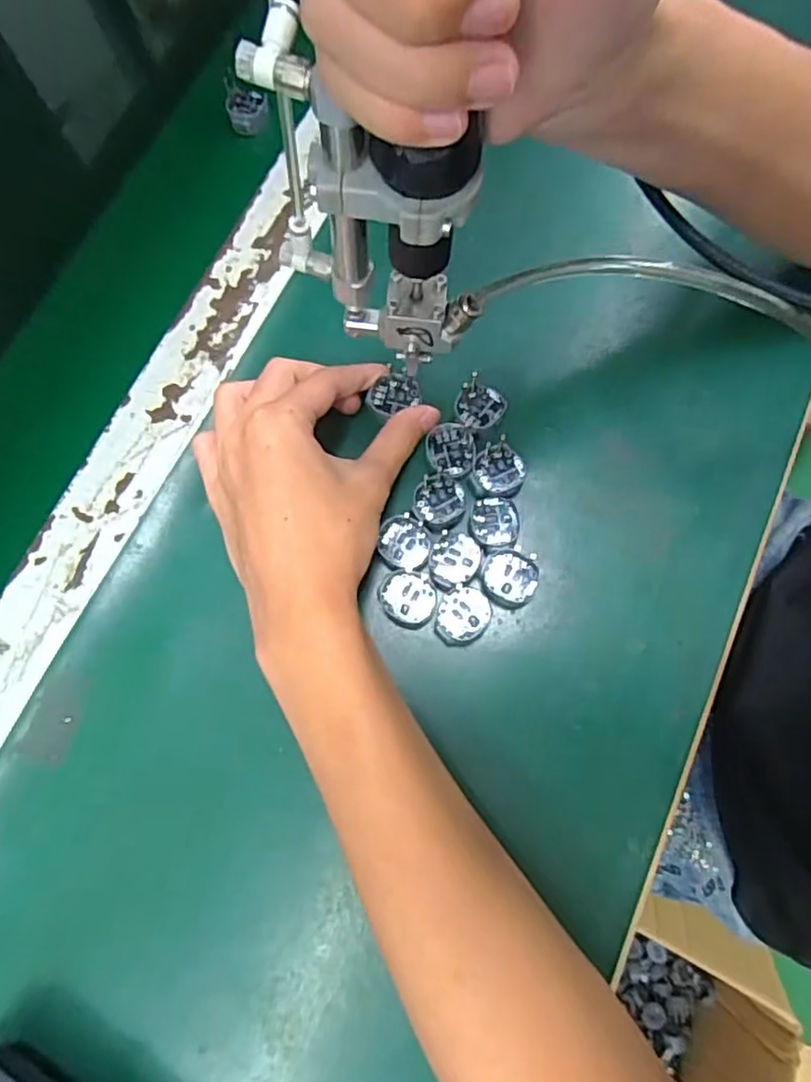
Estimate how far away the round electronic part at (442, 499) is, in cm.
31.9
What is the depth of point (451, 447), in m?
0.323
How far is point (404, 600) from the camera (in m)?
0.305
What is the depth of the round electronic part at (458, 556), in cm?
31.1
